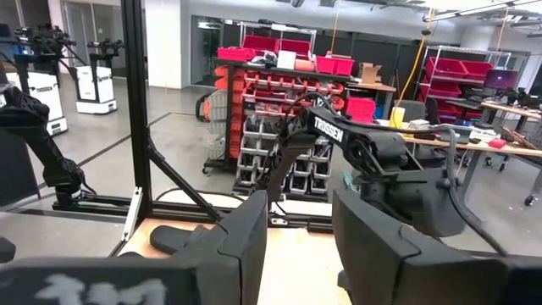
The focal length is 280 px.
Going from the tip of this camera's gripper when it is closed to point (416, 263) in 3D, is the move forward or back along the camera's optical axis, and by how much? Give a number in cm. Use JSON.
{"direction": "back", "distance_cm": 5.5}

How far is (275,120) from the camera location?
2366 millimetres

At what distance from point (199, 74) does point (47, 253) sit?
4.501 meters

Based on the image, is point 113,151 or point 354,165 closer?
point 354,165

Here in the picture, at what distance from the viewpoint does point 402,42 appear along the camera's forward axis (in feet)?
14.873

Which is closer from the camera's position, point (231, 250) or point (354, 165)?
point (231, 250)

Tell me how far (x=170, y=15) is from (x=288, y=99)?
4172 mm

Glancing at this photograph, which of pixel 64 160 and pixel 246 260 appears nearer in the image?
pixel 246 260

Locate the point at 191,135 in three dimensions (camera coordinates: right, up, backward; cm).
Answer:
(-117.4, 26.4, -397.7)

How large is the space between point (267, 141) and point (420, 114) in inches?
66.96

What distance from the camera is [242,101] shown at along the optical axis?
8.272 ft

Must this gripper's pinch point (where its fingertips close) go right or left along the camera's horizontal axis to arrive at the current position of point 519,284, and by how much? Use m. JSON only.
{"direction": "right", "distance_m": 0.021}

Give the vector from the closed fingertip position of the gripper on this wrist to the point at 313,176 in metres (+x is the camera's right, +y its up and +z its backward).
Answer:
(0.385, -0.196, -2.496)

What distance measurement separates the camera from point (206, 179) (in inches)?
110.65

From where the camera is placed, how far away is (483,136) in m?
2.422

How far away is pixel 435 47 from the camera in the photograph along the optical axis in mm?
4450

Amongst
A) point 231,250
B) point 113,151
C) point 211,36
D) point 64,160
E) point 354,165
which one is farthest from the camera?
point 211,36

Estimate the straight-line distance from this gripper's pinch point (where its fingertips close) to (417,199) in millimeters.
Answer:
253

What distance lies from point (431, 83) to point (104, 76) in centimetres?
541.5

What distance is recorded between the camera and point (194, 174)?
2867 mm

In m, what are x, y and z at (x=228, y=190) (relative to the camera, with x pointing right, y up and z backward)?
(-0.425, -0.348, -2.632)

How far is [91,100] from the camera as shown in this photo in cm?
451.9

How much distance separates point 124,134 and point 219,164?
1.788 metres

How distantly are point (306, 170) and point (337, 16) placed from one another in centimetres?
337.1

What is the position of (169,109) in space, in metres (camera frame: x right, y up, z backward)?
(-1.873, 0.811, -4.971)

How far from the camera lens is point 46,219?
2038 millimetres

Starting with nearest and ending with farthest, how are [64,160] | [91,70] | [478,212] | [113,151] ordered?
[64,160] → [478,212] → [113,151] → [91,70]
